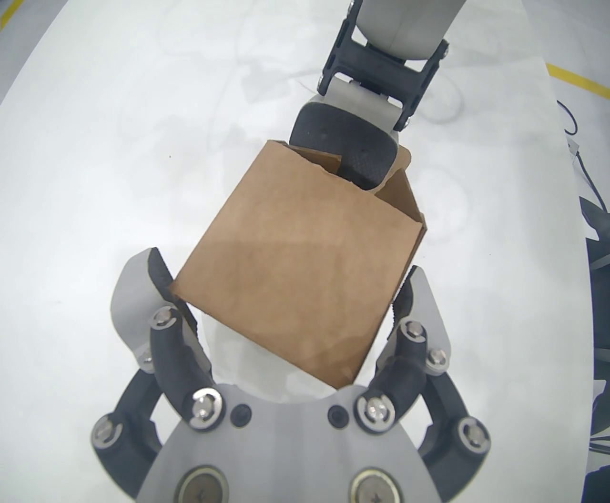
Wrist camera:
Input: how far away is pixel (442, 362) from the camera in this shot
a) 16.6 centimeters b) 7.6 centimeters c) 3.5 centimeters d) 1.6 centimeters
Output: b) 7.6 centimeters
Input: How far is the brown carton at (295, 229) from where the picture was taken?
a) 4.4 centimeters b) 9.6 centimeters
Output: b) 9.6 centimeters
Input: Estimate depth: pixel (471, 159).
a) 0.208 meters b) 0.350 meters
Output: a) 0.208 meters
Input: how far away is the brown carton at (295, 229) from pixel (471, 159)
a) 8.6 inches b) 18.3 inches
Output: a) 8.6 inches
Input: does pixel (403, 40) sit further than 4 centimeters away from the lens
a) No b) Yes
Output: b) Yes
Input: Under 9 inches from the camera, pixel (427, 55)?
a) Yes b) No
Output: a) Yes
